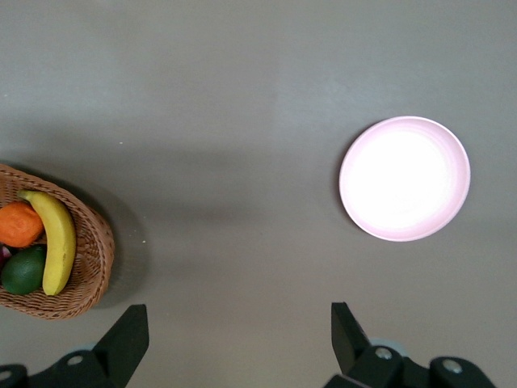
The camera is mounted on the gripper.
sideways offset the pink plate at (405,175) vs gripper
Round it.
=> 0.25 metres right.
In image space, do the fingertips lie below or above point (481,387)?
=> Above.
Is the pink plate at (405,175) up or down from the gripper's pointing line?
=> Up.
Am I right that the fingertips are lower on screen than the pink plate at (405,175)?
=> Yes.
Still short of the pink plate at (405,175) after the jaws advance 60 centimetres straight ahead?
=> No.
